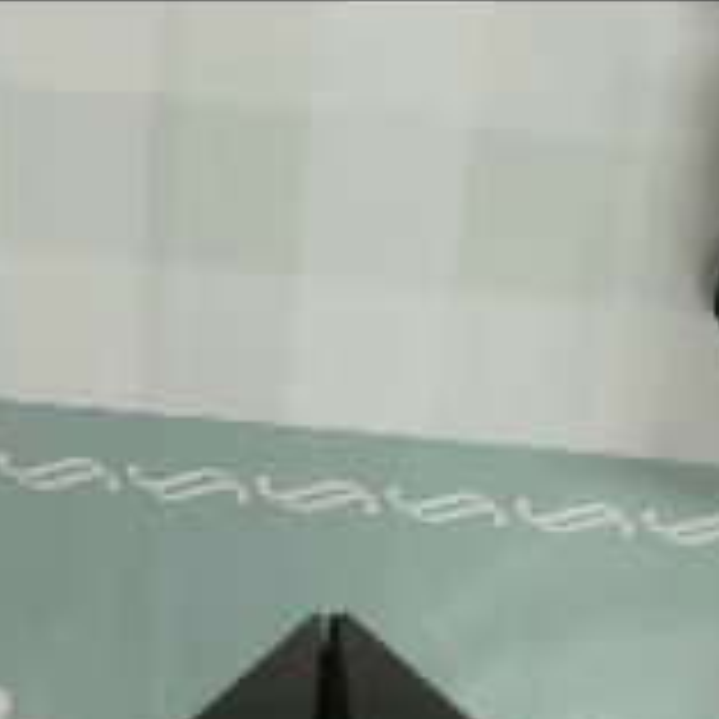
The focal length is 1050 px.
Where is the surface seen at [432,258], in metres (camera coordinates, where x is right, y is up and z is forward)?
(0.020, 0.027, 0.286)

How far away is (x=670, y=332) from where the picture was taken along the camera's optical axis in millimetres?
292

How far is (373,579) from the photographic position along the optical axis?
0.306m

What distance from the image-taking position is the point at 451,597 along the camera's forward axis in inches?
12.10

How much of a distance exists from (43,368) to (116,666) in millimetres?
94

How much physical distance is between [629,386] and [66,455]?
16.0 centimetres

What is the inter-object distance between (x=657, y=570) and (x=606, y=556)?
1.6 centimetres

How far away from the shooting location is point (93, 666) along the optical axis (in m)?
0.310

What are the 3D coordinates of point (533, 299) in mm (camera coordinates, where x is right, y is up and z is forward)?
(47, 16, 289)

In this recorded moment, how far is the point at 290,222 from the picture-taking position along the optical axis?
284 mm

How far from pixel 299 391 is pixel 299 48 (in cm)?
9.0

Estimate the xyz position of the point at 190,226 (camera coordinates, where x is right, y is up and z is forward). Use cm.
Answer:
(-4.5, 3.6, 28.3)

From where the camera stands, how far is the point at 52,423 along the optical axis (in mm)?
294

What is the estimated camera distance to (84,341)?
28.9 centimetres

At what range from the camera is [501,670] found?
12.32 inches

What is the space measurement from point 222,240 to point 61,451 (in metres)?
0.076

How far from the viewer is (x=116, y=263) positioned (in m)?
0.285

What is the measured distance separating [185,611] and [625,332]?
0.150 metres
